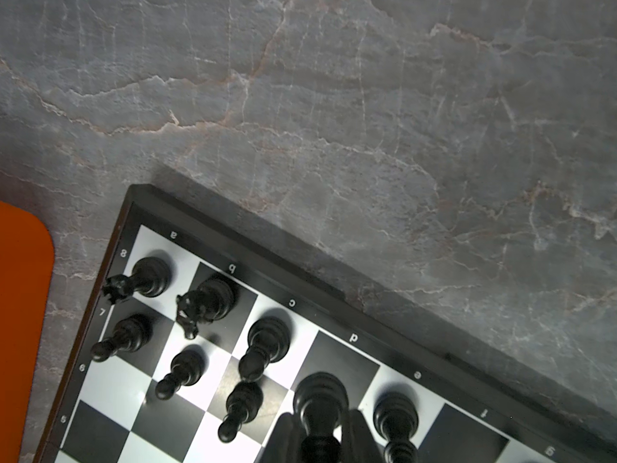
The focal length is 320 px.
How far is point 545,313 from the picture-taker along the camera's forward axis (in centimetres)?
14.5

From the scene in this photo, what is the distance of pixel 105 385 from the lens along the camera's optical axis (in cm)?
16.8

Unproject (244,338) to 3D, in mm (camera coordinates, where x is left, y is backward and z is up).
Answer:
(30, -153, -47)

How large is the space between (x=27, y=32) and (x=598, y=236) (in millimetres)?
294

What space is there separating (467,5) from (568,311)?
0.135m

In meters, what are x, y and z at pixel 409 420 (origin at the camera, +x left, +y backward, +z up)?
(-0.043, -0.133, -0.075)

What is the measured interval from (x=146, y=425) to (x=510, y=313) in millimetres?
187

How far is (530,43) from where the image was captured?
0.138m

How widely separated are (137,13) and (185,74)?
0.037m

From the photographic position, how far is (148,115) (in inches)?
6.67

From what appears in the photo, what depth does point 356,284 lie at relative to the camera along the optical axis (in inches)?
6.26

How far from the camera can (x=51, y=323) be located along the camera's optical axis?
0.191 meters

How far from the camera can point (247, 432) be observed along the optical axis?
0.157m

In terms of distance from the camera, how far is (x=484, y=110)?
0.143 meters

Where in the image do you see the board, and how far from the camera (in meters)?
(106, 438), 0.171 meters
